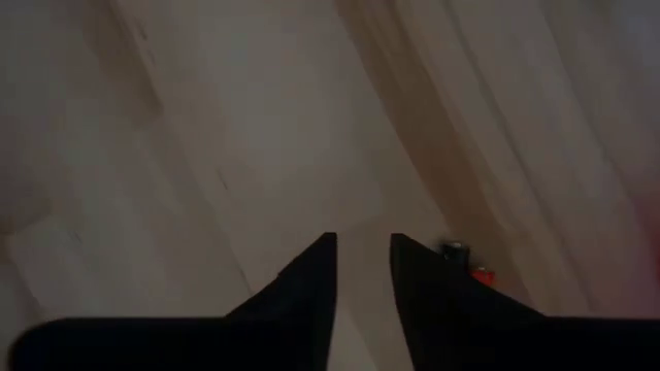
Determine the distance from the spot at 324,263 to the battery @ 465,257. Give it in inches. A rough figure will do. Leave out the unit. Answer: 5
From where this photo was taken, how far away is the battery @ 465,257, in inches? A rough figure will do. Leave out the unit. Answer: 7
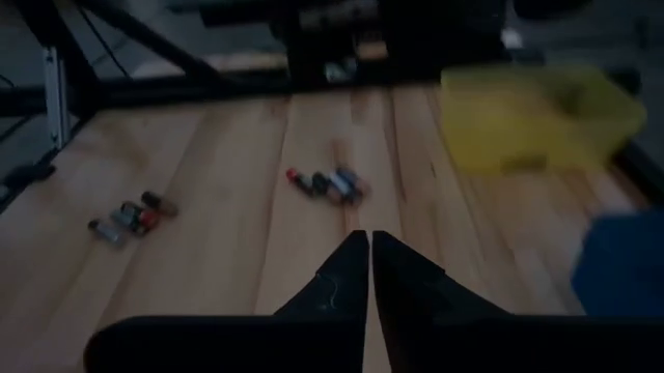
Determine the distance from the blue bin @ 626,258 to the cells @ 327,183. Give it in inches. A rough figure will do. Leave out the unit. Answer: 10
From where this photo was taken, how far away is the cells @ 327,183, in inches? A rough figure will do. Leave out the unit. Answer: 15
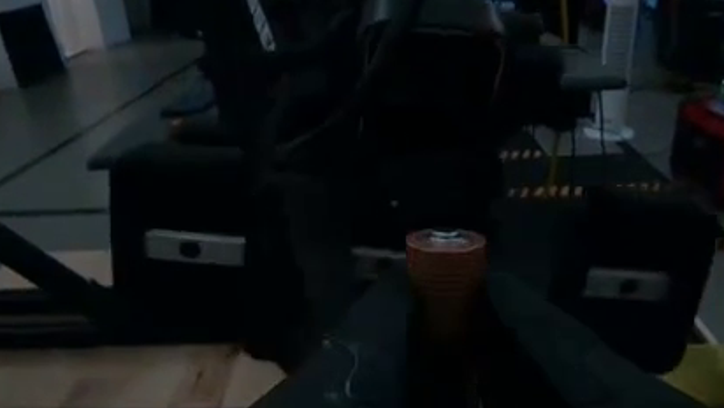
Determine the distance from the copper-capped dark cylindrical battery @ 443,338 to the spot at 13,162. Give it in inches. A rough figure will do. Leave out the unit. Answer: 168
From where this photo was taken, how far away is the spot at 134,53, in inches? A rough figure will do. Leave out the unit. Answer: 235
